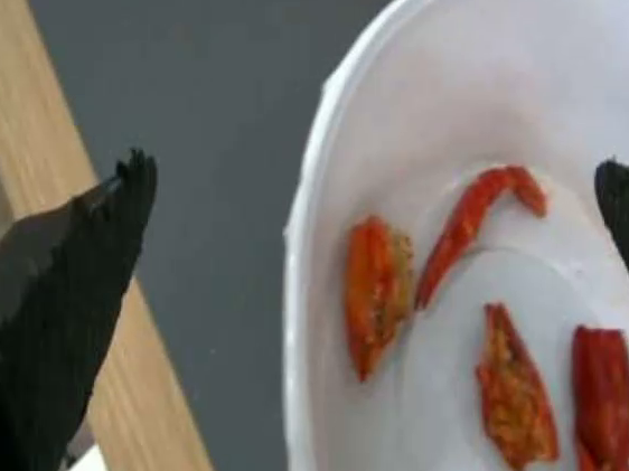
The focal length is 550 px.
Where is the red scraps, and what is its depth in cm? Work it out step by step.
Position in the image: (493, 311)
Edge pixels: (480, 395), (539, 377)
Span in pixels = √((539 − 480)² + (395 − 377)²) = 62 px
Actual span ≈ 2.7 cm
Distance from the camera = focal length × actual span / span in pixels = 550 × 2.7 / 62 = 24.0 cm
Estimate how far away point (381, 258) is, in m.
0.230
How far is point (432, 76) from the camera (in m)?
0.241
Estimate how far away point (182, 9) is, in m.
0.294
